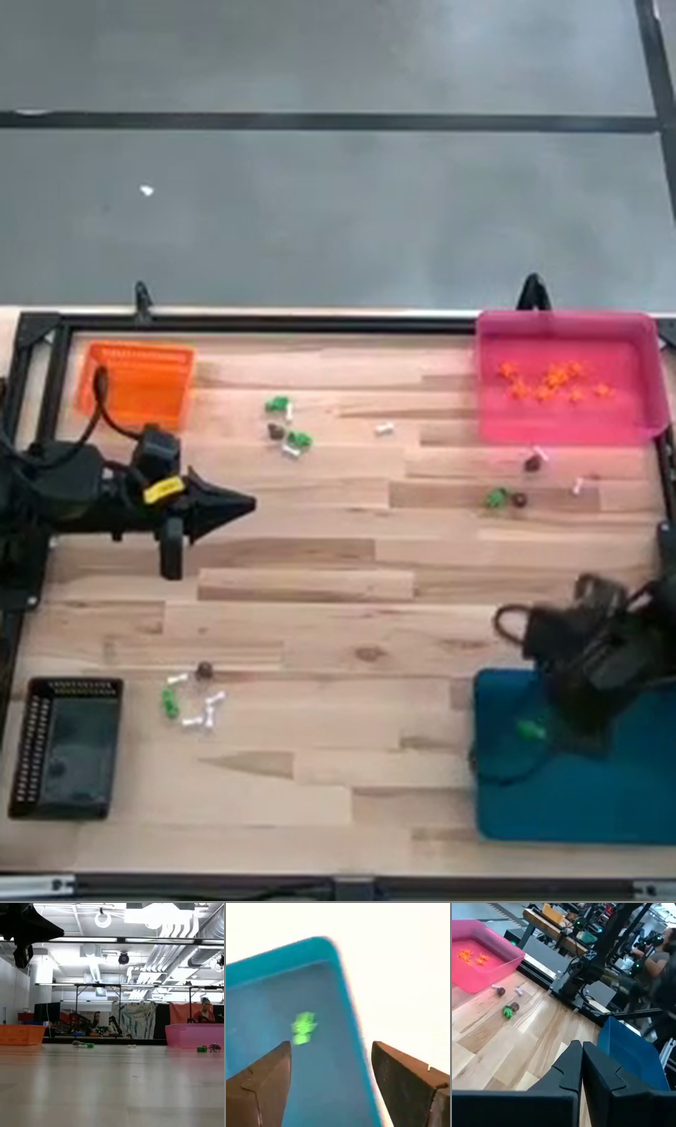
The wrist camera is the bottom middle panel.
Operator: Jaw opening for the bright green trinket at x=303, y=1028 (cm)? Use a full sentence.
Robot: To grasp the bright green trinket at x=303, y=1028, the gripper must open about 3 centimetres.
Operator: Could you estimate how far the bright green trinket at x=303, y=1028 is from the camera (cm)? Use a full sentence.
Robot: Seen from the camera, the bright green trinket at x=303, y=1028 lies at a depth of 23 centimetres.
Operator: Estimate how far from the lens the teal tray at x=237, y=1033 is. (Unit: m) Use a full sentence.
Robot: The distance from the camera to the teal tray at x=237, y=1033 is 0.25 metres.
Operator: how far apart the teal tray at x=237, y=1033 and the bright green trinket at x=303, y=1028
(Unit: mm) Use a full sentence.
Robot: The real-world distance between the teal tray at x=237, y=1033 and the bright green trinket at x=303, y=1028 is approximately 83 millimetres.
